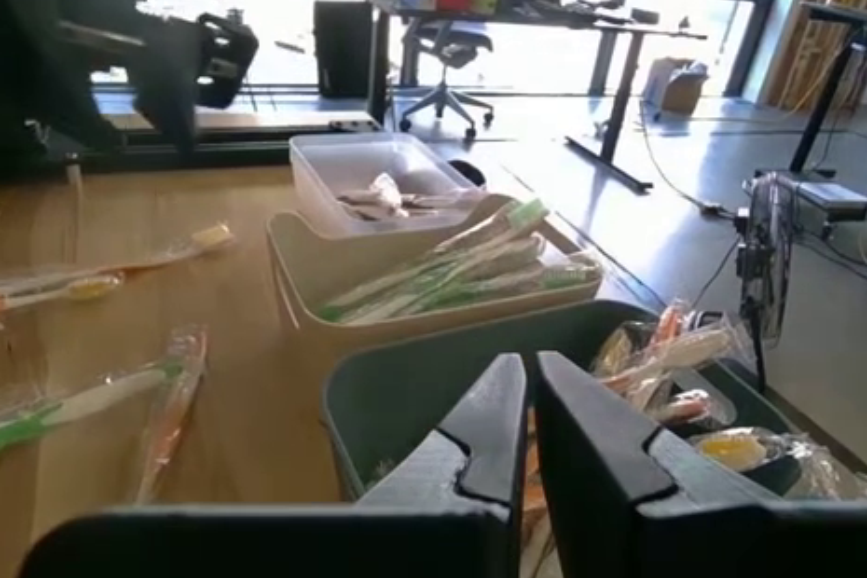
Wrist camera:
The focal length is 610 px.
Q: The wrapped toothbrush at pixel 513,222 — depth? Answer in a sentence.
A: The camera sees the wrapped toothbrush at pixel 513,222 at a depth of 0.435 m.
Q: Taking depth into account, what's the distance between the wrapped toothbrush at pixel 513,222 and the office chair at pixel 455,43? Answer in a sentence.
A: In the real scene, the wrapped toothbrush at pixel 513,222 and the office chair at pixel 455,43 are separated by 2.943 m, point to point.
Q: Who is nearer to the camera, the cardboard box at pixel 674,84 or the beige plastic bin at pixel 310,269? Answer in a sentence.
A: In the depth comparison of the cardboard box at pixel 674,84 and the beige plastic bin at pixel 310,269, the closer one is the beige plastic bin.
